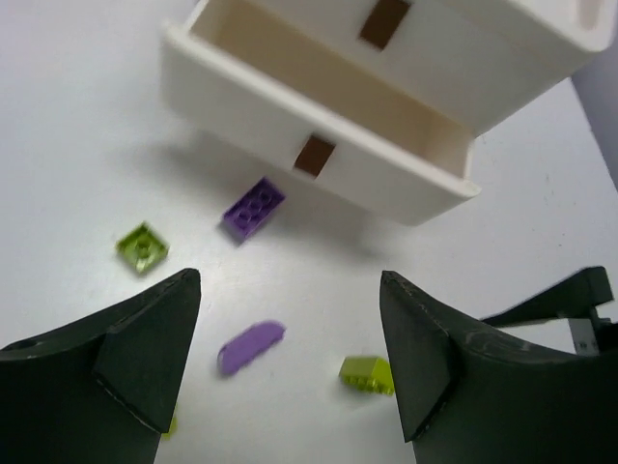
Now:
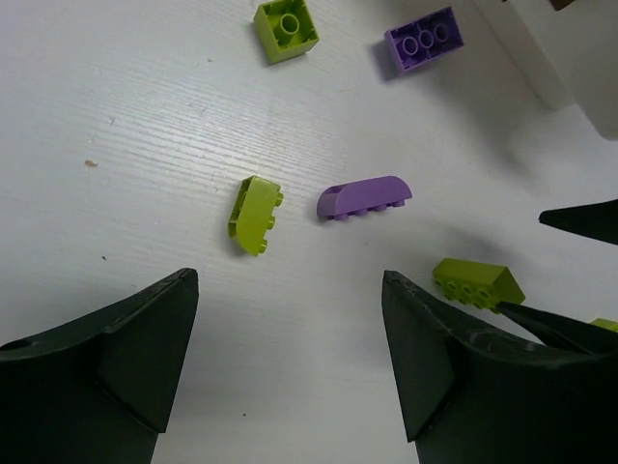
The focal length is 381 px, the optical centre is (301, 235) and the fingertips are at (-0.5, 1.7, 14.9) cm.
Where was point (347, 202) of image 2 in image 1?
[238, 354]
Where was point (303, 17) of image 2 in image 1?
[152, 236]
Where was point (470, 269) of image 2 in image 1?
[360, 364]
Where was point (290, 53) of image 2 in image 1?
[152, 261]
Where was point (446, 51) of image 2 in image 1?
[275, 206]
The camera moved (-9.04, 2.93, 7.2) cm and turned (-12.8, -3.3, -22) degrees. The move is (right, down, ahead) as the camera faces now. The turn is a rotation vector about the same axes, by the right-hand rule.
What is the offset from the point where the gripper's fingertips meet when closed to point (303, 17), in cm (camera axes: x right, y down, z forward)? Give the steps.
In image 1: (152, 236)
Lens distortion: small
Without the rotation = (152, 236) rotated by (12.8, 3.3, 22) degrees = (198, 99)
Shift in x = 198 - 303 = -105 px
Pixels from centre = 198 - 301 = -103 px
Depth = (focal length · move right - pixels from centre · move ahead) / shift = (381 · (-9.04) - (-103) · 7.2) / (-105) = (-3444.24 - (-741.6)) / (-105) = -2702.64 / (-105) = 25.7 cm
Right of the camera ≈ 0.1 cm
Down from the camera ≈ -14.9 cm
Offset = (right, down, depth) - fingertips = (0.1, -14.9, 25.7) - (-0.5, 1.7, 14.9) = (0.6, -16.6, 10.8) cm
Would the fingertips close on that exact spot? no
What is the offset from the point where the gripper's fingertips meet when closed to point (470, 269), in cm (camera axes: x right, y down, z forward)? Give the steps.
In image 1: (360, 364)
Lens distortion: small
Without the rotation = (360, 364) rotated by (12.8, 3.3, 22) degrees = (344, 293)
Shift in x = 344 - 470 = -126 px
Pixels from centre = 344 - 301 = 43 px
Depth = (focal length · move right - pixels from centre · move ahead) / shift = (381 · (-9.04) - 43 · 7.2) / (-126) = (-3444.24 - 309.6) / (-126) = -3753.84 / (-126) = 29.8 cm
Right of the camera = (x - centre x) · depth / focal length = (470 - 301) · 29.8 / 381 = 13.2 cm
Down from the camera = (y - centre y) · depth / focal length = (269 - 235) · 29.8 / 381 = 2.7 cm
Offset = (right, down, depth) - fingertips = (13.2, 2.7, 29.8) - (-0.5, 1.7, 14.9) = (13.7, 1.0, 14.9) cm
Would the fingertips close on that exact spot? no
